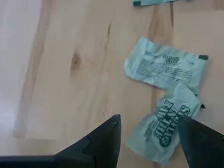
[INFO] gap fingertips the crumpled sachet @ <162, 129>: 1.1 cm.
